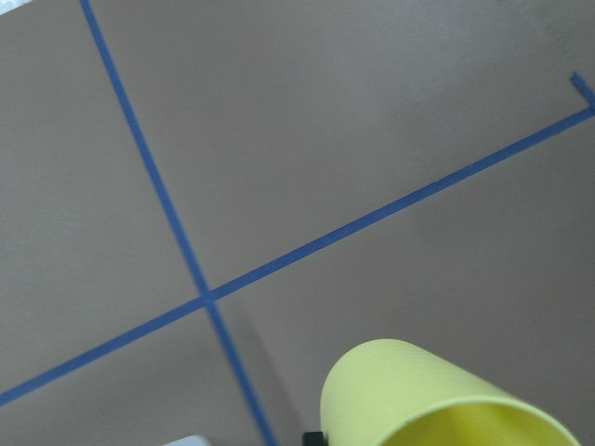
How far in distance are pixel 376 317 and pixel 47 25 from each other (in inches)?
18.23

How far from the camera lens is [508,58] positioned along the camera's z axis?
0.413m

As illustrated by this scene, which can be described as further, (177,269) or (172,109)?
(172,109)

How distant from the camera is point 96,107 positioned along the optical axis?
439 mm

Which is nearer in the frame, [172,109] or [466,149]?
[466,149]

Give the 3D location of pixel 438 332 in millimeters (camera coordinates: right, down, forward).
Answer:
(116, 88, 357)

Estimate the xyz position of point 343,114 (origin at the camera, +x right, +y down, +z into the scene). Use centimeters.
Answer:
(4.4, -10.6, 41.4)

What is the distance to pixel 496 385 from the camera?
13.52 inches

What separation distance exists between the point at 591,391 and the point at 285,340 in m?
0.244

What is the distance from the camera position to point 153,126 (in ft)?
1.405

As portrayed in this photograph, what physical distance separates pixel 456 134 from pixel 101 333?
0.367 metres

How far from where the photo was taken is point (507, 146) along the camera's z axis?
0.392 meters

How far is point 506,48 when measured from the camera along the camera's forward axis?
416 mm

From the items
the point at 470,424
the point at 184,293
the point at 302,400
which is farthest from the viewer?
the point at 184,293

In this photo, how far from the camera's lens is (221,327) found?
0.373m

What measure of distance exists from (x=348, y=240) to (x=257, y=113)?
154 mm

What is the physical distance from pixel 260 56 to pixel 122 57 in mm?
147

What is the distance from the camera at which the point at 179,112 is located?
430 millimetres

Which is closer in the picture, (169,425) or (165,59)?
(169,425)

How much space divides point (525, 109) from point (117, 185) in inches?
15.36

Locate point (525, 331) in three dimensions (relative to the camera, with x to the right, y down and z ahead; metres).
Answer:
(0.185, 0.086, 0.352)

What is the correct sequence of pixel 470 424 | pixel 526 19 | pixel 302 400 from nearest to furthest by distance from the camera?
pixel 470 424 < pixel 302 400 < pixel 526 19

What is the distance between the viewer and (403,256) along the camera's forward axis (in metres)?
0.375
